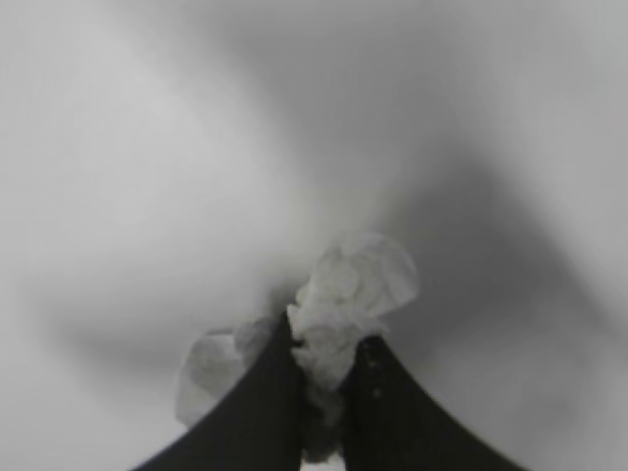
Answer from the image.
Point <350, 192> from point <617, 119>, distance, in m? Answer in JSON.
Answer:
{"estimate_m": 0.060}
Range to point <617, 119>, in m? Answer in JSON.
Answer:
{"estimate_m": 0.105}
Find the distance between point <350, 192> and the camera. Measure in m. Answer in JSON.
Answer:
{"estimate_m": 0.106}
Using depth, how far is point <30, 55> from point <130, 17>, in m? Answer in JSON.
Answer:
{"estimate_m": 0.021}
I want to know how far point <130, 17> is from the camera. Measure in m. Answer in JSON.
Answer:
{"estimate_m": 0.092}
